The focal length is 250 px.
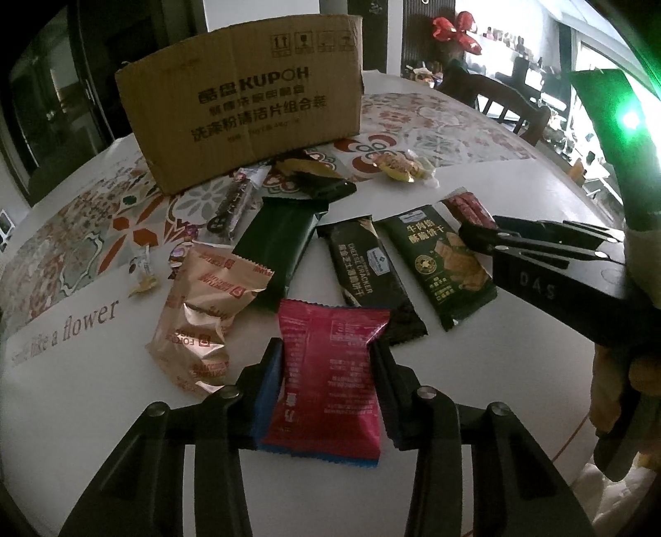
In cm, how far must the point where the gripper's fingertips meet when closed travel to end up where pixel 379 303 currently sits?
3.6

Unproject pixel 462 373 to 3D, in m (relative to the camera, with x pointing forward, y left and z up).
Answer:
(0.118, -0.073, -0.050)

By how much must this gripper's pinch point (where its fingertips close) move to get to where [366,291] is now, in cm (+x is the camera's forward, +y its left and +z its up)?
(0.8, -2.1, 2.9)

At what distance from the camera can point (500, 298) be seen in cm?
14.1

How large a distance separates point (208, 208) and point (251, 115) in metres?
0.10

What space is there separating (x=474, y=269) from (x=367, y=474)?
0.434 ft

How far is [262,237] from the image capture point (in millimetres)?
163

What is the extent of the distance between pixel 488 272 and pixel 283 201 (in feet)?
0.51

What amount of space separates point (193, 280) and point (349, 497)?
0.13 m

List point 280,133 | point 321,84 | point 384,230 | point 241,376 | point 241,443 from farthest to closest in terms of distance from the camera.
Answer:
1. point 280,133
2. point 321,84
3. point 384,230
4. point 241,376
5. point 241,443

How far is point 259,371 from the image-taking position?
0.09 meters

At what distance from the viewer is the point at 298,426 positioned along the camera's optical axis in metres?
0.09

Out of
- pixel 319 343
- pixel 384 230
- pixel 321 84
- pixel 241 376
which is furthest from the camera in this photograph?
pixel 321 84

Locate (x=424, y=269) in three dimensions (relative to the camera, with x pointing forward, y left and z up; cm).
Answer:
(14.6, -5.8, 0.6)

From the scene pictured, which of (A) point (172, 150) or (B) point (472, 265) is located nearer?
(B) point (472, 265)

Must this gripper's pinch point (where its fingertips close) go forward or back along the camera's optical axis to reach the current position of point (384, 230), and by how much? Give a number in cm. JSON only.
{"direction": "forward", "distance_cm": 3.8}

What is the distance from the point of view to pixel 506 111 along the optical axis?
0.41 m

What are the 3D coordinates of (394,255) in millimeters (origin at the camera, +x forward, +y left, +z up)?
(161, -44, 16)

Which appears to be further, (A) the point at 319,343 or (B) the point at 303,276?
(B) the point at 303,276

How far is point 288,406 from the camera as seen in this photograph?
0.309 ft

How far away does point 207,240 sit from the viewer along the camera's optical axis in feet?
0.55

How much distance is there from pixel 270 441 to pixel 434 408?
0.07 m

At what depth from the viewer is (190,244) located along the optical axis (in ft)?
0.52

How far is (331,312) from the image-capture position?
0.388 feet

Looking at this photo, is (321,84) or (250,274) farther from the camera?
(321,84)

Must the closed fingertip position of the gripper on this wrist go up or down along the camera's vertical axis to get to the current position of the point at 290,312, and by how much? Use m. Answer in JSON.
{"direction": "up", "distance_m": 0.020}

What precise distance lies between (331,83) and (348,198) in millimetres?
127
